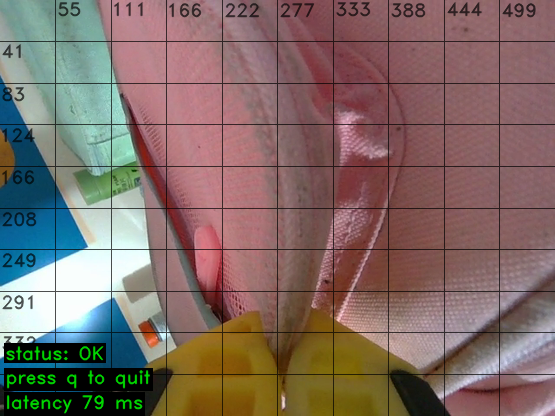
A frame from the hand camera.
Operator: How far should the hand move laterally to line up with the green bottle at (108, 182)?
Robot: 236 mm left
